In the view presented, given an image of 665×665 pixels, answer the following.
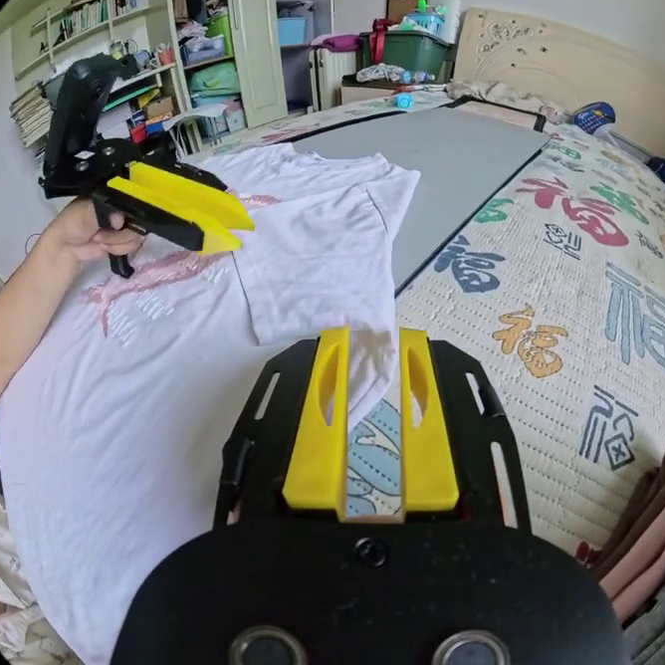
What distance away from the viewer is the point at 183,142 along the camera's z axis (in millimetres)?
2091

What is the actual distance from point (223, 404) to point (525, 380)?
0.925 feet

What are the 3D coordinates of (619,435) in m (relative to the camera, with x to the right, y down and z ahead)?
(0.275, 0.102, 0.167)

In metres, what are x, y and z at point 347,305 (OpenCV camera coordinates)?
(0.015, -0.028, 0.288)

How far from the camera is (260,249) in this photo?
0.365 meters

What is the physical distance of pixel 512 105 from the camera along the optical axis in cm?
115.9

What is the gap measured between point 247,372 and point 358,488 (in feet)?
0.462

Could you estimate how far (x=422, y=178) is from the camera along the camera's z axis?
0.474 meters

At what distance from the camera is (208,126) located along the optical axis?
2.387 m

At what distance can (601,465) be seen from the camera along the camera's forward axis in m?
0.159

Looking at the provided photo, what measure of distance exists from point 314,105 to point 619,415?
3.317 meters

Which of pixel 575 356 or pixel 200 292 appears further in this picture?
pixel 200 292

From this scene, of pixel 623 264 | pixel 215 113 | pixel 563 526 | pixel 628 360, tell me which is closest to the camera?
pixel 563 526

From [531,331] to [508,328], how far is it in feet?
0.091

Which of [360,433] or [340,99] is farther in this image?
[340,99]

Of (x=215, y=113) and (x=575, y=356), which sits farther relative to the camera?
(x=215, y=113)

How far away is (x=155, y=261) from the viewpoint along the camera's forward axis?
39.0 cm

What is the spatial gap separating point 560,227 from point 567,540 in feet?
1.557

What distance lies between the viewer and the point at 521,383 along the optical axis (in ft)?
0.735

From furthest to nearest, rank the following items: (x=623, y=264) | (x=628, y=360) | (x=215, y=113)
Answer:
(x=215, y=113) > (x=623, y=264) > (x=628, y=360)

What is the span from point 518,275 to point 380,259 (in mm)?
181

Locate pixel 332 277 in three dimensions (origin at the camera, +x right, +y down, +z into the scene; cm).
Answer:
(0.0, -6.3, 31.7)

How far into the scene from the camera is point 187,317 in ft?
1.020
